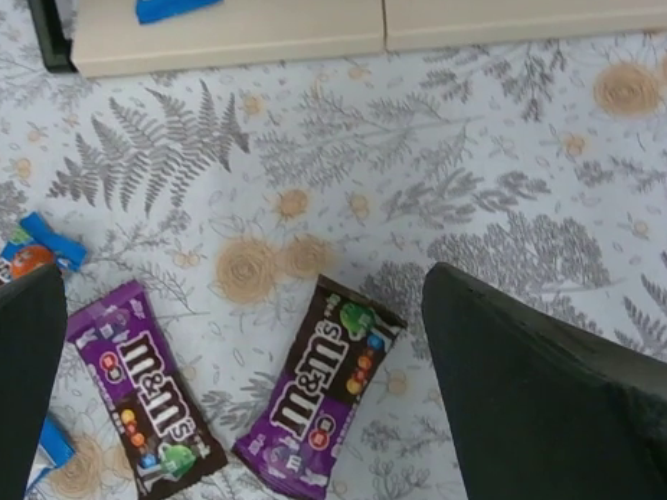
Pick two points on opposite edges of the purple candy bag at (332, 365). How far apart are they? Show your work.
Actual size: about 12.8 cm
Edges: (271, 489), (366, 298)
Apparent size = sqrt((366 - 271)^2 + (489 - 298)^2) = 213 px
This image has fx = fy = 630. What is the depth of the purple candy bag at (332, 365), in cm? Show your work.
Depth = focal length * actual size / apparent size = 630 * 12.8 / 213 = 37.9 cm
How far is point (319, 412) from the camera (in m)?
0.37
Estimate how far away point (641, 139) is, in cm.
40.0
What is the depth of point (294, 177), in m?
0.44
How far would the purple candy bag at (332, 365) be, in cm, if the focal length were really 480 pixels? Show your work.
Depth = focal length * actual size / apparent size = 480 * 12.8 / 213 = 28.8 cm
